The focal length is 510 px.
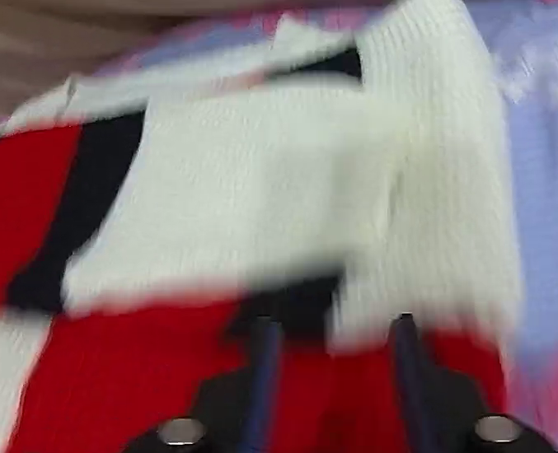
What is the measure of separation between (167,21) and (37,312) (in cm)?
29.3

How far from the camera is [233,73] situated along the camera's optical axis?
13.28 inches

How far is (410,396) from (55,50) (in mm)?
499

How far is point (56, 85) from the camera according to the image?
0.515 m

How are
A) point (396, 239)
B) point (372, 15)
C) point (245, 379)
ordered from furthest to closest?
point (372, 15) → point (396, 239) → point (245, 379)

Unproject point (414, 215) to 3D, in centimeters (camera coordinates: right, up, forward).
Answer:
(5.2, 0.4, 19.1)

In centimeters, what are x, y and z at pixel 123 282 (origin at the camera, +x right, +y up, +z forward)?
(-7.5, -2.7, 23.6)

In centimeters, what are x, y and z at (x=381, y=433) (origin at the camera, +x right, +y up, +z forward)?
(3.3, -7.1, 16.1)

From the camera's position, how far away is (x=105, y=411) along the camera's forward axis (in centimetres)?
21.2

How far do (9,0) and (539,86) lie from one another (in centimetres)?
44.7

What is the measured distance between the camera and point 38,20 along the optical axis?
430 mm

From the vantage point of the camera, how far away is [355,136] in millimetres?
226

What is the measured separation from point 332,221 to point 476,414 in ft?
0.431

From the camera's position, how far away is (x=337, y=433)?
16.7 centimetres

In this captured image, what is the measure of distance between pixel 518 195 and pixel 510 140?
0.107 ft

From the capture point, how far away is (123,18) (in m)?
0.428

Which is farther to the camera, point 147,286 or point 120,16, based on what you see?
point 120,16

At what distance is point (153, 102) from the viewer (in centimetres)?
29.5

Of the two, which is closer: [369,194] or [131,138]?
[369,194]

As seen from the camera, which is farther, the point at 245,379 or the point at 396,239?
the point at 396,239

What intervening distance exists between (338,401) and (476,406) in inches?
3.78

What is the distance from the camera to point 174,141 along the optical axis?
0.271 m

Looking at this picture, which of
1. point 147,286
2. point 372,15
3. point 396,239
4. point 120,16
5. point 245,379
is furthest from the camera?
point 120,16
